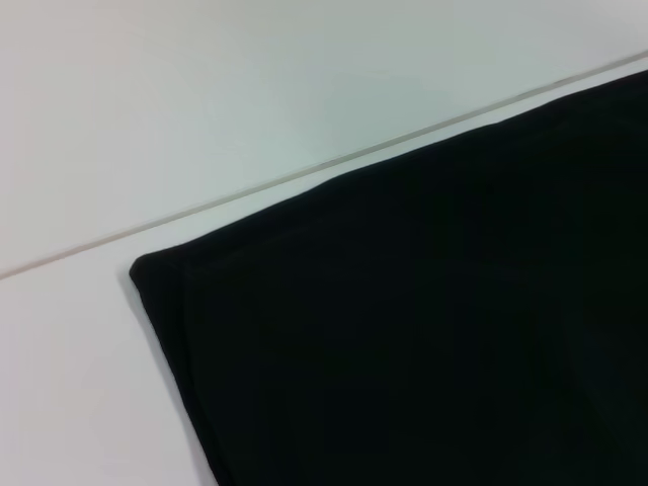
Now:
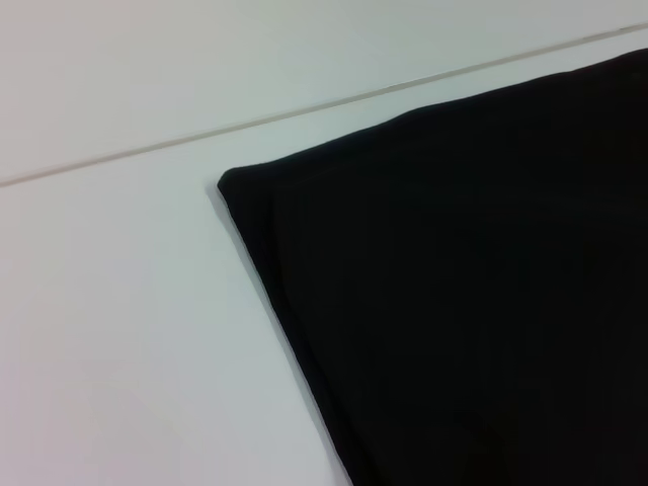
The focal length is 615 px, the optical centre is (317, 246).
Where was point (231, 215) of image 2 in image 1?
[142, 305]
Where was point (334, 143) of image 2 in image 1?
[256, 218]
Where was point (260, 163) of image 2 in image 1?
[177, 244]
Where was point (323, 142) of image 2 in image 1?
[245, 217]
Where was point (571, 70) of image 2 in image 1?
[504, 128]
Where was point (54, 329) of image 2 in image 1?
out of view
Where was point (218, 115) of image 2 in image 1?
[134, 192]
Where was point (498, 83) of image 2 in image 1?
[429, 145]
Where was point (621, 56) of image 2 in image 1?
[554, 111]
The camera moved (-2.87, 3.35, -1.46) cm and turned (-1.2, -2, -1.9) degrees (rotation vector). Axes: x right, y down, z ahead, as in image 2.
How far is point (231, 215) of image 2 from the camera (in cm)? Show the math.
Same point in image 1: (142, 305)
Lens distortion: small
With the camera's turn undone = (142, 305) rotated by (1.2, 2, 1.9) degrees = (164, 286)
Disparity in y = 286 - 215 = 71 px
Pixels from centre = 286 - 246 = 40 px
Depth = (focal length · move down - pixels from centre · move ahead) / disparity = (615 · 3.35 - 40 · (-1.46)) / 71 = (2060.25 - (-58.4)) / 71 = 2118.65 / 71 = 29.8 cm
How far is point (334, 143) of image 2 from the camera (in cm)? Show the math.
Same point in image 1: (256, 218)
Lens distortion: small
With the camera's turn undone = (256, 218) rotated by (1.2, 2, 1.9) degrees = (279, 204)
Disparity in y = 204 - 143 = 61 px
Pixels from centre = 204 - 246 = -42 px
Depth = (focal length · move down - pixels from centre · move ahead) / disparity = (615 · 3.35 - (-42) · (-1.46)) / 61 = (2060.25 - 61.32) / 61 = 1998.93 / 61 = 32.8 cm
